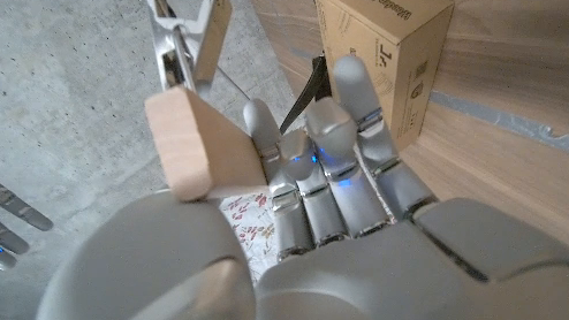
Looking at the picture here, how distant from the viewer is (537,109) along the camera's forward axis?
21.4cm

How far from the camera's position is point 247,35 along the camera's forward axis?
92.6cm

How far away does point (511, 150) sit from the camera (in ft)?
0.84

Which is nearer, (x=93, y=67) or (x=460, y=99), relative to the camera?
(x=460, y=99)

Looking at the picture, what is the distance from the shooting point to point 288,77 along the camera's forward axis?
0.99m

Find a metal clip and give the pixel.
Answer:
[188, 33]

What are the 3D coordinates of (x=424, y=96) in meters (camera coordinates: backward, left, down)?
(-0.324, -0.182, -0.075)

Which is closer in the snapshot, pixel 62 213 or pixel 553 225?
pixel 553 225

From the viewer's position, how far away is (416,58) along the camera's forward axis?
262 mm

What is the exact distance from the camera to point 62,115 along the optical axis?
84.4 centimetres

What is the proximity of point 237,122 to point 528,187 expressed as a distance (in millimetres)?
904

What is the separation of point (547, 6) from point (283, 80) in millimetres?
896

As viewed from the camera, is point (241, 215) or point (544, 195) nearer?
point (544, 195)

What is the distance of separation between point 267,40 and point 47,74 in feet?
2.14

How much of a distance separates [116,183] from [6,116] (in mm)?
317

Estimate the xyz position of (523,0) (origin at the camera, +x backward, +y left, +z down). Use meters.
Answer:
(-0.185, -0.179, -0.109)

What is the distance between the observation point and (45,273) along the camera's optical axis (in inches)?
40.01

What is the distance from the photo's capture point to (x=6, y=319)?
3.392 ft
